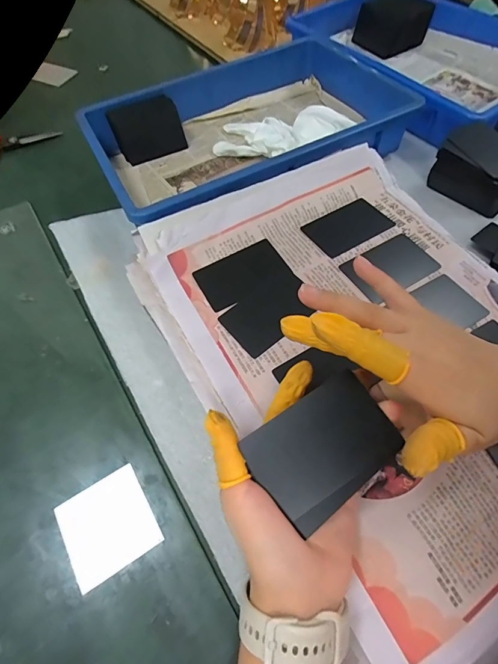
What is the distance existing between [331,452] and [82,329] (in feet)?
0.890

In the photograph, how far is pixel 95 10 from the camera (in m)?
0.730

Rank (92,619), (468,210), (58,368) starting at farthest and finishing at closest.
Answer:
(468,210), (58,368), (92,619)

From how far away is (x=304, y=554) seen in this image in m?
0.192

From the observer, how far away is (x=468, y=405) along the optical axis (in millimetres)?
189

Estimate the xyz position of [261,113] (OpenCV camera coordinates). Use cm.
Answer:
(1.8, -32.5, 53.0)

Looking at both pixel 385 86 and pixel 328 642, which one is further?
pixel 385 86

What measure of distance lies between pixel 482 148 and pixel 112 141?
48.2cm

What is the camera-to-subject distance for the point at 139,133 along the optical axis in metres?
0.485

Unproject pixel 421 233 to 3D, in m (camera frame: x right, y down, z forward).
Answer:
(0.175, -0.100, 0.360)

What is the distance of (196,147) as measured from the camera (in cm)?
50.0

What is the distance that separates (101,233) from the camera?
412 mm

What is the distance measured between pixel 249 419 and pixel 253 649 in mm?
133

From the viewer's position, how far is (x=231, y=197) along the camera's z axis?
36.7cm

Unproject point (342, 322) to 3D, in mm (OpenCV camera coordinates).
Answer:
(48, -5, 183)

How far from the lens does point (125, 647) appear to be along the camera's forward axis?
242 millimetres

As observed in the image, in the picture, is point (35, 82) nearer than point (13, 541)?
No

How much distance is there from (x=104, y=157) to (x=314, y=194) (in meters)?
0.238

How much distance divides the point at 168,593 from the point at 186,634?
0.028m

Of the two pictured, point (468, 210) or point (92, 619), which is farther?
point (468, 210)

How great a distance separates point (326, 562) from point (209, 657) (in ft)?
0.398

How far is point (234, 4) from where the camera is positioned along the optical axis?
620mm

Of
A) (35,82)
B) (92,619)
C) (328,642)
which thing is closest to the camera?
(328,642)
